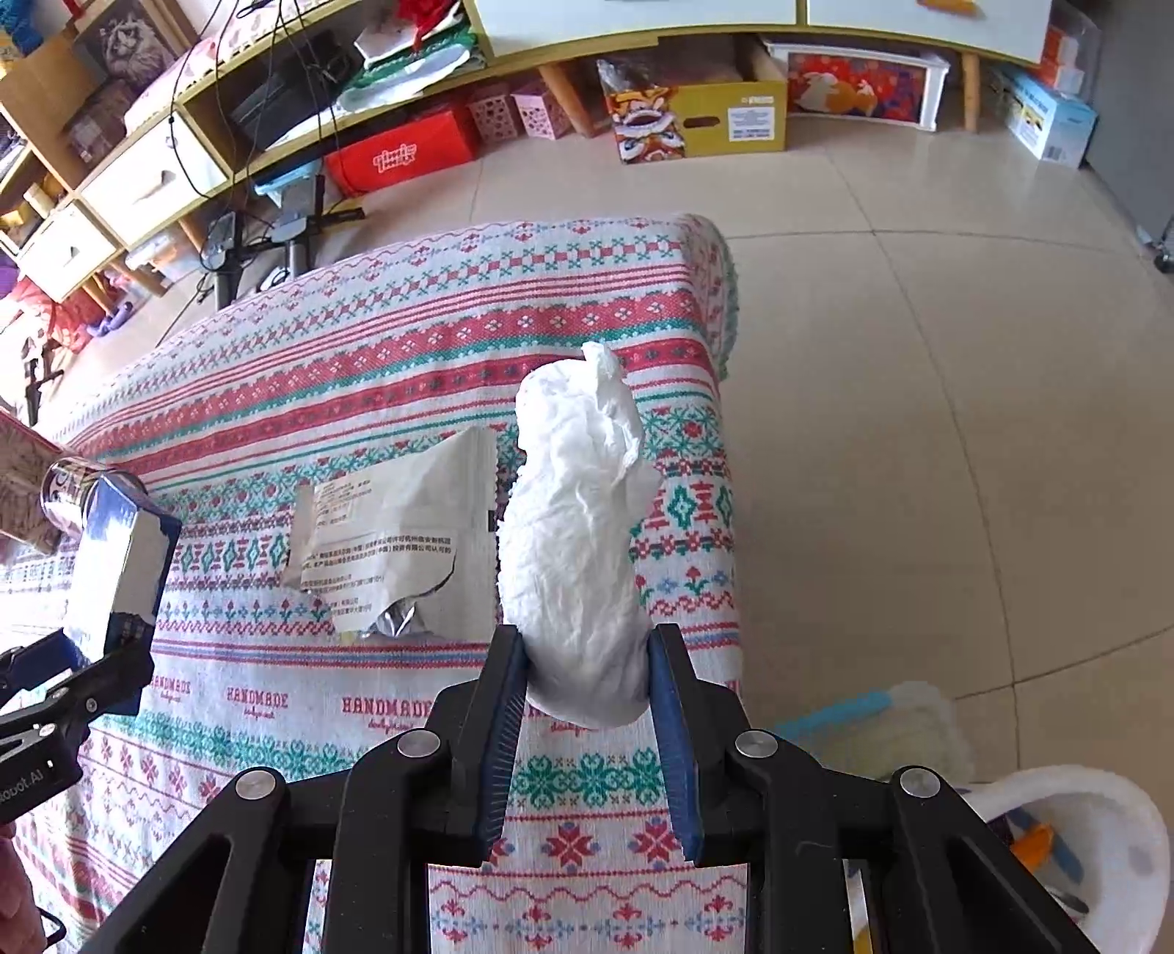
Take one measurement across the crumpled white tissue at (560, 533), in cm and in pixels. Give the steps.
Physical span: about 2.6 cm
Opposite edges: (499, 529), (632, 538)
Apparent span = sqrt((632 - 499)^2 + (538 - 529)^2) = 133 px
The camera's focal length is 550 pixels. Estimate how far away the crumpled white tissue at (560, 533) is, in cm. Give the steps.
Depth = focal length * physical span / apparent span = 550 * 2.6 / 133 = 10.8 cm
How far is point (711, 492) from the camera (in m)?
0.20
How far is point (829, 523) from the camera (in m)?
0.49
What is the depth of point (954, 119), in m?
0.71
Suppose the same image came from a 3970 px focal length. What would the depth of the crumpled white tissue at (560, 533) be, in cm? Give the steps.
Depth = focal length * physical span / apparent span = 3970 * 2.6 / 133 = 77.6 cm
